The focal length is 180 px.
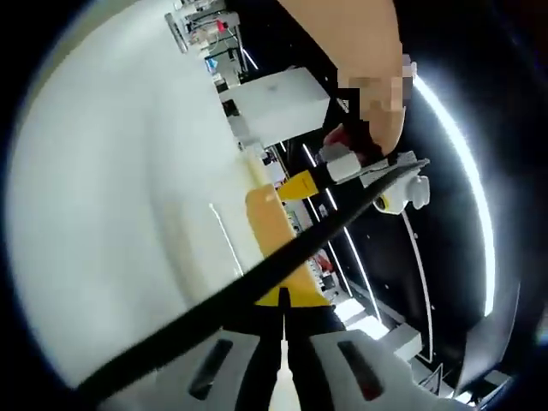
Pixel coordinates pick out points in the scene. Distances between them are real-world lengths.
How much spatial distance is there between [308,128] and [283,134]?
23.75 inches

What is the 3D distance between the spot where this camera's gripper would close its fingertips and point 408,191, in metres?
0.171

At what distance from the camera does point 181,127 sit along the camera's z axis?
0.186 metres

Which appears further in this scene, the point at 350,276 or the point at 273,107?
the point at 350,276

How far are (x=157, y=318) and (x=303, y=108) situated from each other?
3.453 metres

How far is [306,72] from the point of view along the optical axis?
9.663ft

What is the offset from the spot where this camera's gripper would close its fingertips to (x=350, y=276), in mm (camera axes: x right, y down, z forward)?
(2188, 2216, 5315)

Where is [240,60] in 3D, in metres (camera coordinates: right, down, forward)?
(-1.417, -4.750, 4.207)

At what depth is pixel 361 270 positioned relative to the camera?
15.207 feet

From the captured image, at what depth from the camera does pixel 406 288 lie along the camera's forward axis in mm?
2963

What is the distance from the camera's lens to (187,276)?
98 millimetres

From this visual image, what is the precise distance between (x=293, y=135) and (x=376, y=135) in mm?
3851

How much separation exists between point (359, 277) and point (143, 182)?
18.981ft

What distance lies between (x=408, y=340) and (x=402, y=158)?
15.289 ft

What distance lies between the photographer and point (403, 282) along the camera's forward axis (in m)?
3.018

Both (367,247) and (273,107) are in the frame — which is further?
(367,247)

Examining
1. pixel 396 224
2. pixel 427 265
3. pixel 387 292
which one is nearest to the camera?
pixel 427 265

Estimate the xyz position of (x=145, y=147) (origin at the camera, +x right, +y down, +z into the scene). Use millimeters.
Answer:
(-99, -44, 95)

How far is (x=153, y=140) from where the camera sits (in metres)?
0.111

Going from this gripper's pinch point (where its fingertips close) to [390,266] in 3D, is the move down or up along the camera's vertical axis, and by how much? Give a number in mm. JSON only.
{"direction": "down", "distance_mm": 1234}

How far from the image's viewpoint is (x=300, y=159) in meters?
5.280

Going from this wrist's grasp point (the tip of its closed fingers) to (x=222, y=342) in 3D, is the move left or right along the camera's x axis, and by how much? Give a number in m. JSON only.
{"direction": "left", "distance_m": 0.034}

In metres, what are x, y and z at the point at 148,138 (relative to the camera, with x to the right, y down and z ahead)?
(-0.105, -0.055, 0.103)

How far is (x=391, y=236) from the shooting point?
120.78 inches

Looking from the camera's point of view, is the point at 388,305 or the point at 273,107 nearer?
the point at 273,107

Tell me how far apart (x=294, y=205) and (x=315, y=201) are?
66.0 centimetres

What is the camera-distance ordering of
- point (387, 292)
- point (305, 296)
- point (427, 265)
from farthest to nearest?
point (387, 292) → point (427, 265) → point (305, 296)
